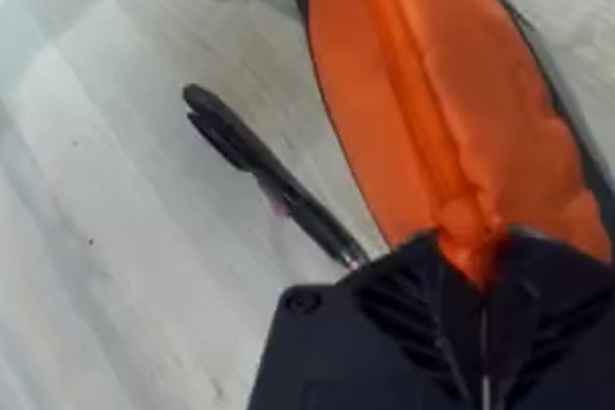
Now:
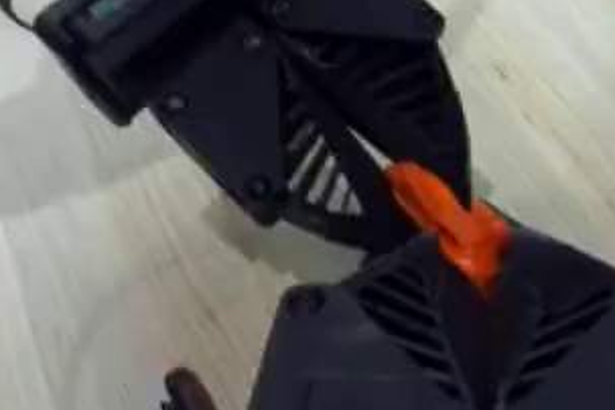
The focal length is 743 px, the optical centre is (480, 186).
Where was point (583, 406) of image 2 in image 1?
on the gripper
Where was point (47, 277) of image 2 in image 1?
[93, 66]
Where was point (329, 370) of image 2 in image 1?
on the gripper
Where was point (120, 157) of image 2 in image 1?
out of view
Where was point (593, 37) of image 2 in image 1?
out of view
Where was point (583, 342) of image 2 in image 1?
on the gripper
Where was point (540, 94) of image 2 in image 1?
out of view
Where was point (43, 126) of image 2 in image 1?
out of view
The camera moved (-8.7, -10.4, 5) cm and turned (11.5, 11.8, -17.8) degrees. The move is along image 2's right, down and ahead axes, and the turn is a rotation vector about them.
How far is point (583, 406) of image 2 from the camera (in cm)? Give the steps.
Same point in image 1: it moves with the camera, so can't triangulate
Depth ≈ 12.2 cm
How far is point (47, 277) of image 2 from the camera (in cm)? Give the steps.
Same point in image 1: (93, 66)
Lens distortion: small
Without the rotation = (93, 66) rotated by (-11.5, -11.8, 17.8) degrees = (-69, 59)
Parallax in y = 59 − 277 = -218 px
Pixels from centre = 59 − 186 = -127 px
Depth = (focal length × move down − pixels from centre × move ahead) / parallax = (743 × (-10.4) − (-127) × 5) / (-218) = (-7727.2 − (-635)) / (-218) = -7092.2 / (-218) = 32.5 cm
